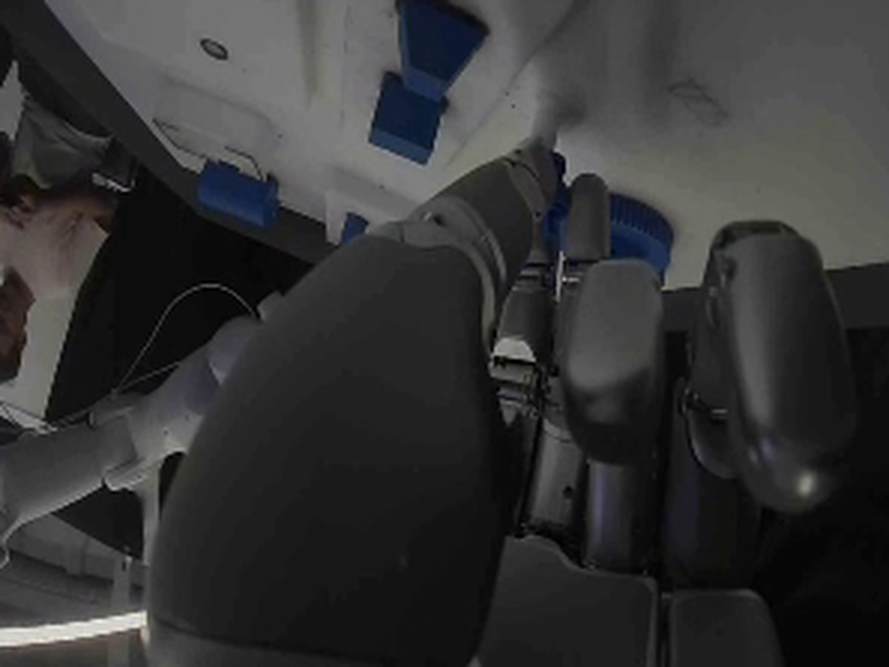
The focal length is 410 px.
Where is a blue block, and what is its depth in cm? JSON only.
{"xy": [438, 40], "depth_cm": 8.8}
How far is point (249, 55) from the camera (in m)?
0.130
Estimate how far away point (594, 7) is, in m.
0.084
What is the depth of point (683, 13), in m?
0.074
